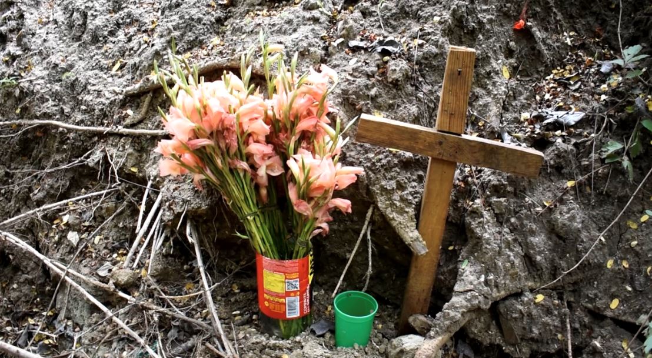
Relative to the camera, the horizontal arm of cross at pixel column 449, row 146 sits at a depth of 1.27 m.
The green plastic cup at pixel column 354, row 317 has a depth from the camera of 1.33 m.
As for point column 533, row 81 and the vertical beam of cross at pixel column 438, row 183, the farther away is point column 533, row 81.
In this image, point column 602, row 154 is behind point column 238, row 125 by roughly 0.22 m.
